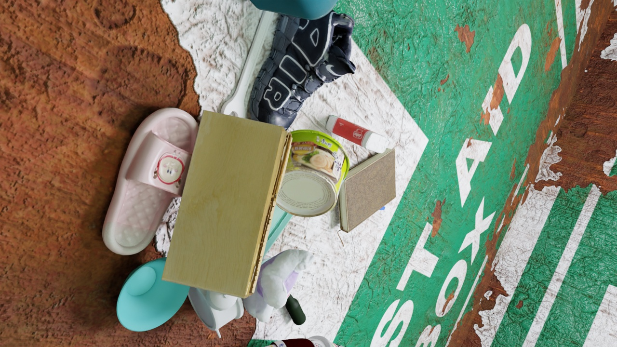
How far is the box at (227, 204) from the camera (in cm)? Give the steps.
Edge pixels: (247, 118), (204, 289)
Physical span parallel to the image plane ≈ 25.9 cm
Span in the image = √((247 − 204)² + (289 − 118)²) = 176 px
Focal length ≈ 440 px
Depth = focal length × physical span ÷ span in the image = 440 × 25.9 ÷ 176 = 64.8 cm
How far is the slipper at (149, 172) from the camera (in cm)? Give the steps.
Edge pixels: (172, 107), (128, 255)
Physical span parallel to the image plane ≈ 21.9 cm
Span in the image = √((172 − 128)² + (255 − 107)²) = 154 px
Depth = focal length × physical span ÷ span in the image = 440 × 21.9 ÷ 154 = 62.6 cm
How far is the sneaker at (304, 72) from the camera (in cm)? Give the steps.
Edge pixels: (285, 15), (285, 129)
Physical span parallel to the image plane ≈ 18.8 cm
Span in the image = 129 − 15 = 114 px
Depth = focal length × physical span ÷ span in the image = 440 × 18.8 ÷ 114 = 72.6 cm
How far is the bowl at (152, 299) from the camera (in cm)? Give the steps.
Edge pixels: (129, 329), (185, 285)
Physical span parallel to the image plane ≈ 11.0 cm
Span in the image = √((185 − 129)² + (329 − 285)²) = 71 px
Depth = focal length × physical span ÷ span in the image = 440 × 11.0 ÷ 71 = 68.2 cm
